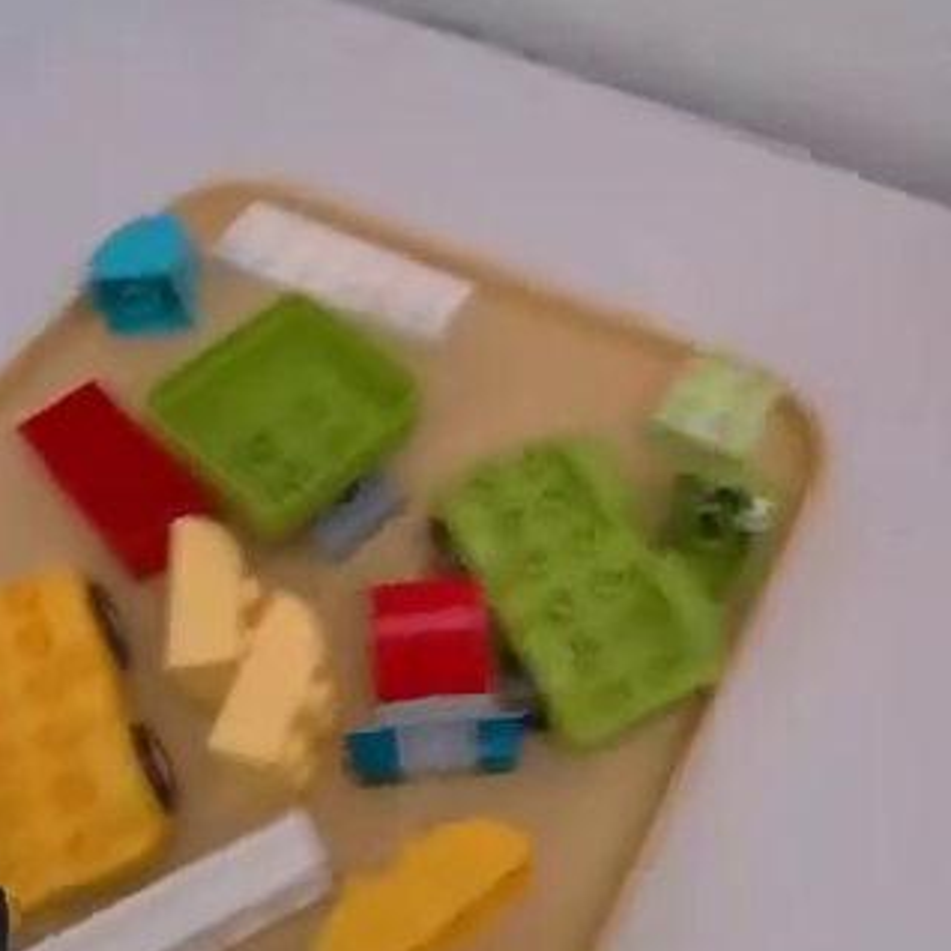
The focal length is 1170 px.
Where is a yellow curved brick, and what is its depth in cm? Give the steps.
Pixel: (414, 913)
Opposite edges: (377, 868), (438, 945)
Size in the image = sqrt((438 - 377)^2 + (945 - 868)^2) = 98 px
Real size ≈ 2.4 cm
Depth = focal length * real size / size in the image = 1170 * 2.4 / 98 = 28.7 cm
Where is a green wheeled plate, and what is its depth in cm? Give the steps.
Pixel: (581, 587)
Opposite edges: (515, 450), (662, 713)
Size in the image = sqrt((662 - 515)^2 + (713 - 450)^2) = 301 px
Real size ≈ 9.4 cm
Depth = focal length * real size / size in the image = 1170 * 9.4 / 301 = 36.5 cm
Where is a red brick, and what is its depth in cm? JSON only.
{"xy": [435, 638], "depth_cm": 32.9}
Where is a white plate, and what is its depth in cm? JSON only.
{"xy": [345, 270], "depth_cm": 43.4}
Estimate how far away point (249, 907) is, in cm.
28.1
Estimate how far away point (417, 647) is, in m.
0.329
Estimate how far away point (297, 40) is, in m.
0.534
